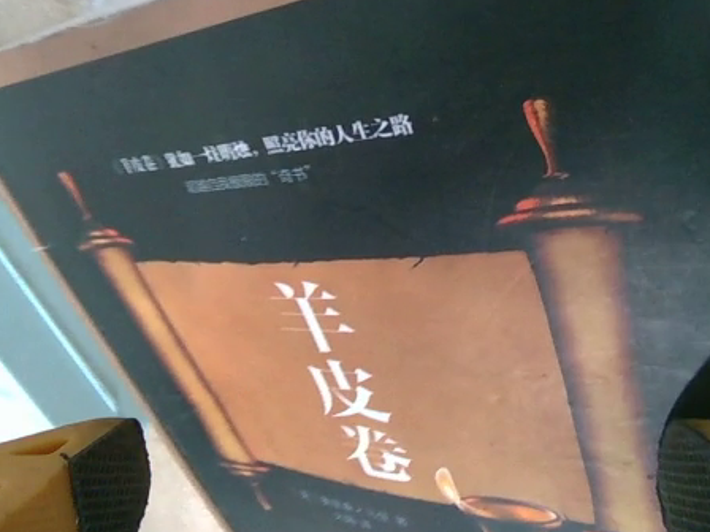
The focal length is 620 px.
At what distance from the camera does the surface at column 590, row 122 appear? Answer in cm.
Around 7.5cm.
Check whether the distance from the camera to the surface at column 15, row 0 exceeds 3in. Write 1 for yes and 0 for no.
1
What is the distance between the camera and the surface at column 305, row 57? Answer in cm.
It's roughly 9.0cm from the lens.
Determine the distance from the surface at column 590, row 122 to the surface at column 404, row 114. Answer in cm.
~2.6cm
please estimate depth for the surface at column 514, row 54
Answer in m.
The camera is 0.075m from the surface at column 514, row 54.
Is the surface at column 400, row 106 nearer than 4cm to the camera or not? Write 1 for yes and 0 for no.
0
